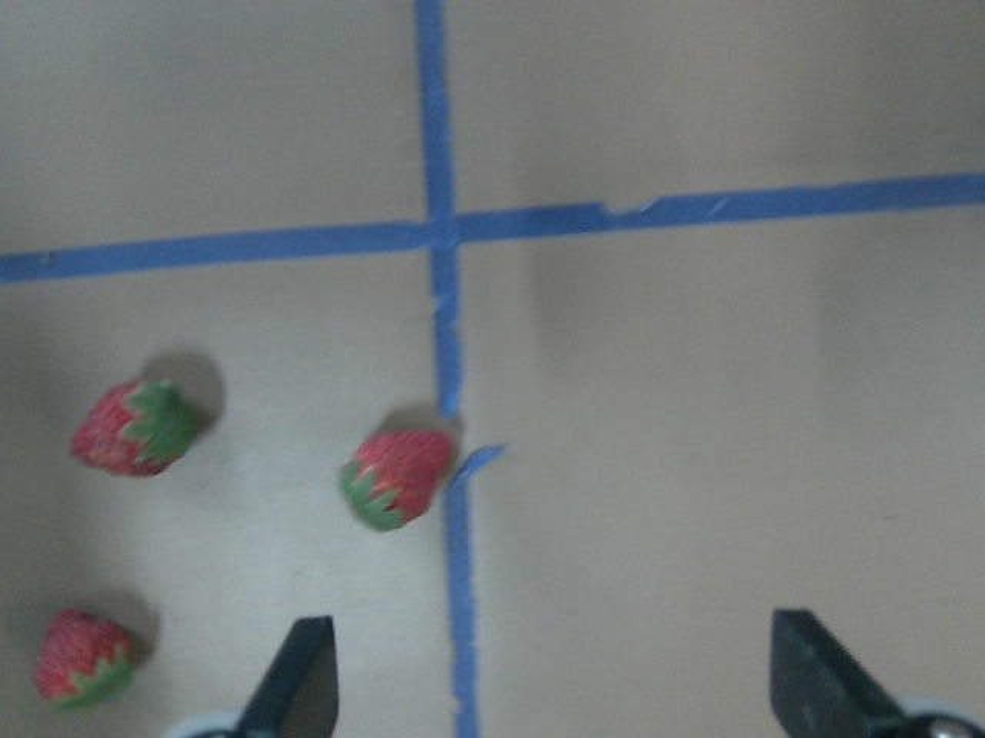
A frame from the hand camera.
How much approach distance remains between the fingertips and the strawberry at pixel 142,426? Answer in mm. 118
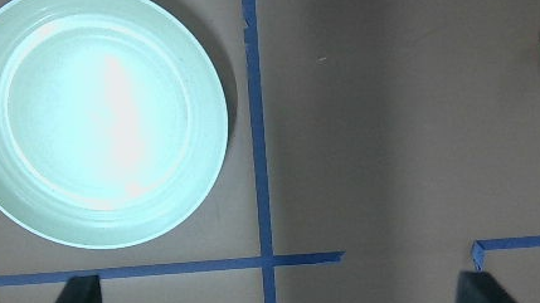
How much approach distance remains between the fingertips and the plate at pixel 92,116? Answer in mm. 285
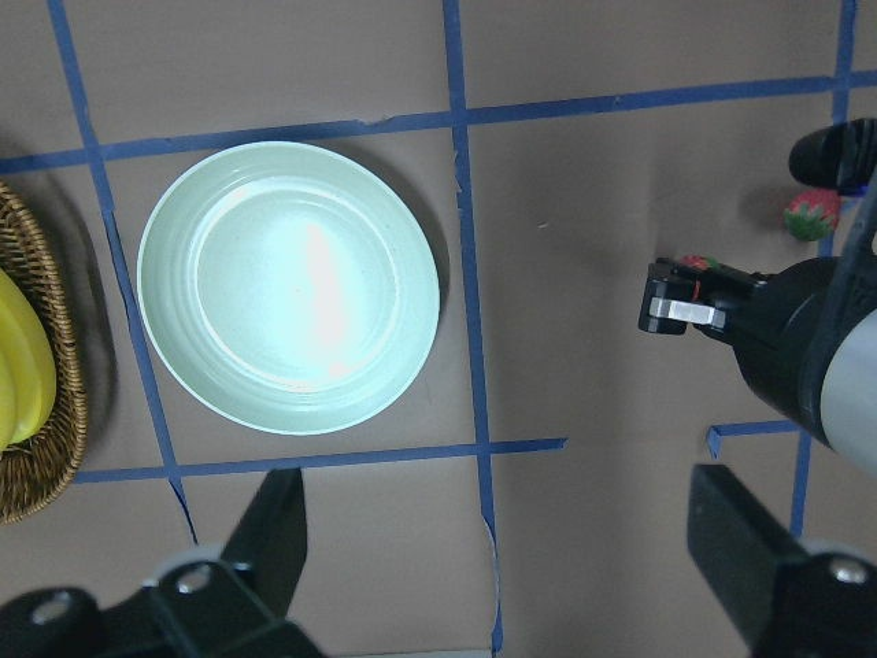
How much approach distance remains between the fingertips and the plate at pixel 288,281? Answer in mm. 281
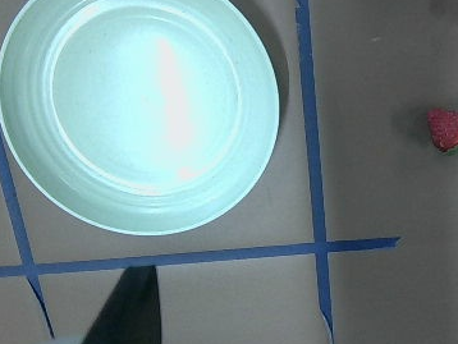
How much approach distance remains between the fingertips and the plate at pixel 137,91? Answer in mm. 280
